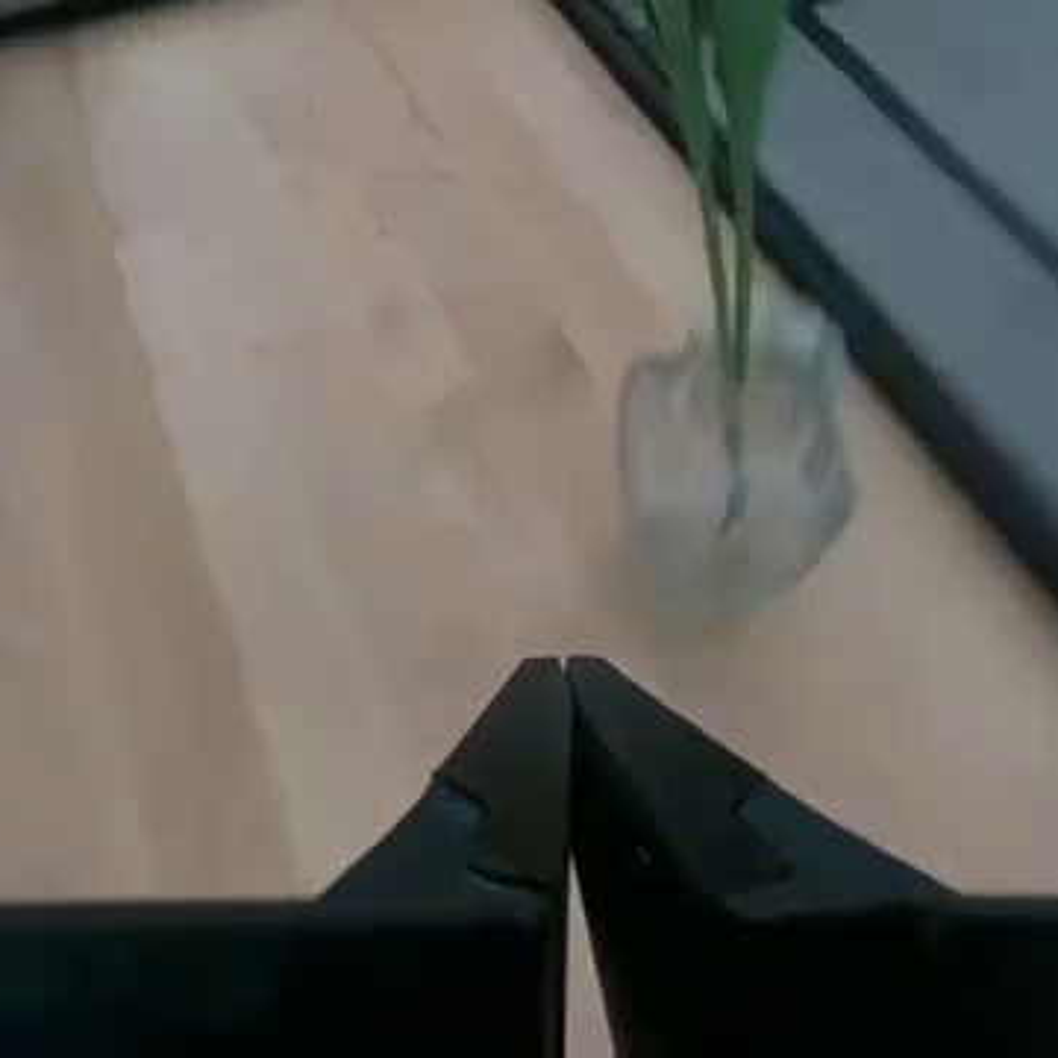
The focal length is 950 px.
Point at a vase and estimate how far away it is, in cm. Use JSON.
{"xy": [733, 527], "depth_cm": 29.3}
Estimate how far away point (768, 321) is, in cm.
28.0
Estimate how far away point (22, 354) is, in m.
0.454
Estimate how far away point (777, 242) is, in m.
0.467
